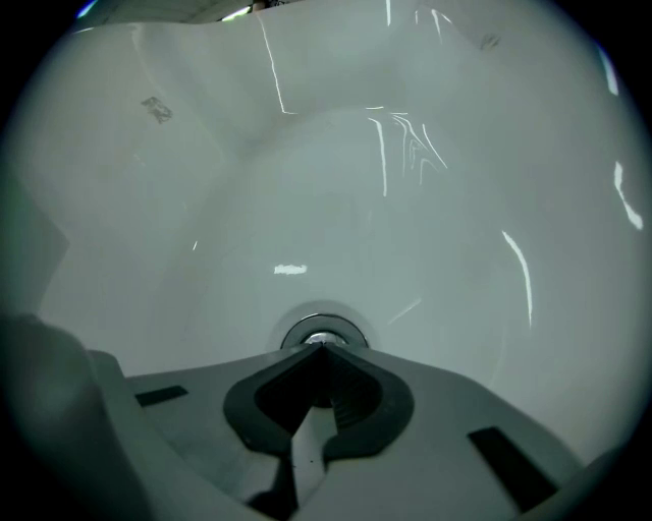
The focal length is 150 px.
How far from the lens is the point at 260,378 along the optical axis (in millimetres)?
55
